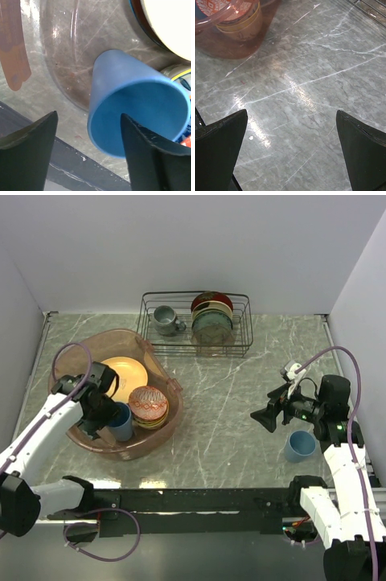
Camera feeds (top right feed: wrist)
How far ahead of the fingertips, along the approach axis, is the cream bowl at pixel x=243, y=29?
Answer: 0.259 m.
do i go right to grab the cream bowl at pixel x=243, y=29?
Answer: No.
